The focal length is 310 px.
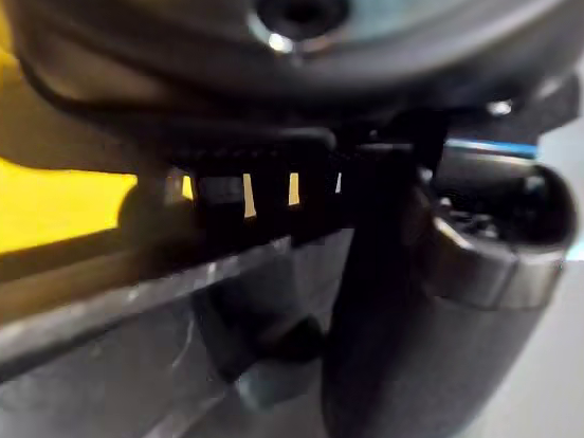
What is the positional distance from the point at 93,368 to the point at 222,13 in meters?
0.068

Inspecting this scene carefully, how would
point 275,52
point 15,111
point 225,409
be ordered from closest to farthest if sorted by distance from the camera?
point 275,52
point 15,111
point 225,409

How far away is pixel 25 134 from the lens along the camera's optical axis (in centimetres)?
7.1

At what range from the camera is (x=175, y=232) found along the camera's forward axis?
0.097 meters

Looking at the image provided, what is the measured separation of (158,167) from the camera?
0.319 feet

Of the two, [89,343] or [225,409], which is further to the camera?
[225,409]

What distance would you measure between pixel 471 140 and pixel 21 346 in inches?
3.25

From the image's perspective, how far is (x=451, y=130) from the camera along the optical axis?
5.5cm

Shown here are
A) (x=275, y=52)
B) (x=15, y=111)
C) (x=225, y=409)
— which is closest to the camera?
(x=275, y=52)

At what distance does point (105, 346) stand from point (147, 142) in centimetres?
4.4

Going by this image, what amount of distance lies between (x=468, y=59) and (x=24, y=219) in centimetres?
9.2

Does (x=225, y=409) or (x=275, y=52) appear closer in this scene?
(x=275, y=52)

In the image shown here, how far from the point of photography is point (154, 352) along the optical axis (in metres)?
0.077

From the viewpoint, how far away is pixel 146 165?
0.095 meters

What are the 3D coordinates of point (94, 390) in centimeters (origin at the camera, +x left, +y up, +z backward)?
(4.1, -3.6, -6.2)

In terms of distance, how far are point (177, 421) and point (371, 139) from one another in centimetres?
8.9

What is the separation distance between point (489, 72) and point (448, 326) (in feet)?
0.128

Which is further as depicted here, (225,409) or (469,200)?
(225,409)

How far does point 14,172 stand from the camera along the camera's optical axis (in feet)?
0.230

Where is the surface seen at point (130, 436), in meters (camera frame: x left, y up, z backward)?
(0.038, -0.052, -0.071)

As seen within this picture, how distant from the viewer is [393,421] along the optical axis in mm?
62

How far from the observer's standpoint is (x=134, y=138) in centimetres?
6.7

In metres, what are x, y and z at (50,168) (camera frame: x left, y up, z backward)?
(0.057, 0.012, -0.076)
